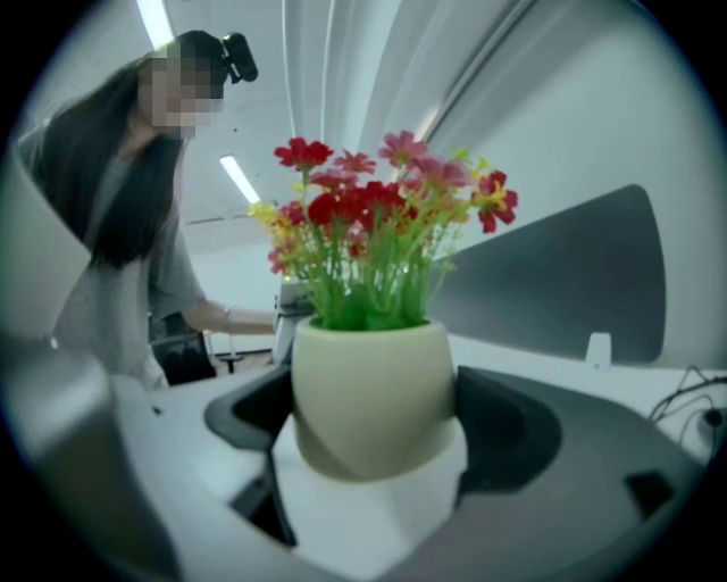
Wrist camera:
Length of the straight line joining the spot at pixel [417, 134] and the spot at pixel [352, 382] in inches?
48.2 in
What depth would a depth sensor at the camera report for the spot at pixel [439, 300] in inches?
21.4 in
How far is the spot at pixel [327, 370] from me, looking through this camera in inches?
2.9 in
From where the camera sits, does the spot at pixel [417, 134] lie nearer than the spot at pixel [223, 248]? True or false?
true
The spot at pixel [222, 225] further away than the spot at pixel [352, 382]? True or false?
true
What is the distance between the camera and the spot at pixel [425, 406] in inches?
2.9 in
